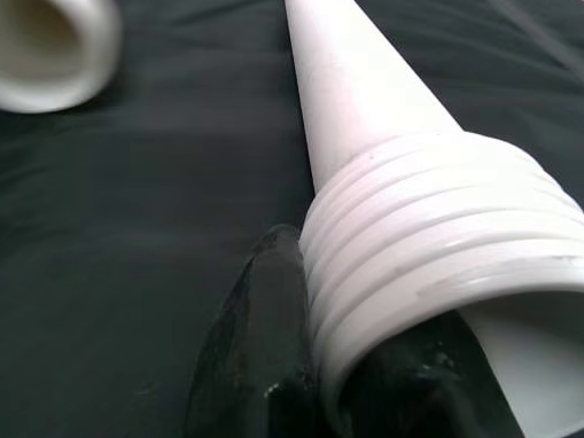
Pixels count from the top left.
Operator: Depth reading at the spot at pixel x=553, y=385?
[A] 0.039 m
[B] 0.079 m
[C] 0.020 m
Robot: B
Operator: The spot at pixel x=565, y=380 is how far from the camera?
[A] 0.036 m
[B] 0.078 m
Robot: B
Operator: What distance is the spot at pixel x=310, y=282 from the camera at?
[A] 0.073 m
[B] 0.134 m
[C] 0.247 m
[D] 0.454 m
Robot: A
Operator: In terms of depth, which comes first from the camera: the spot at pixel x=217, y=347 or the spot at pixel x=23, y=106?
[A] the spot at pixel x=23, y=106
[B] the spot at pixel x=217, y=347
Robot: B
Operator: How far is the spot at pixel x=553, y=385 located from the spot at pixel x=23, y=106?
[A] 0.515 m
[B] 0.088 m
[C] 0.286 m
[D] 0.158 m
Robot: D
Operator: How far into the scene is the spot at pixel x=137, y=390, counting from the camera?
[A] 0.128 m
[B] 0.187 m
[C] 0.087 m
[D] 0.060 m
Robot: C
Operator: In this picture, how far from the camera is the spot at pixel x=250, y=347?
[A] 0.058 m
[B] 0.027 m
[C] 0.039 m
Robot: A
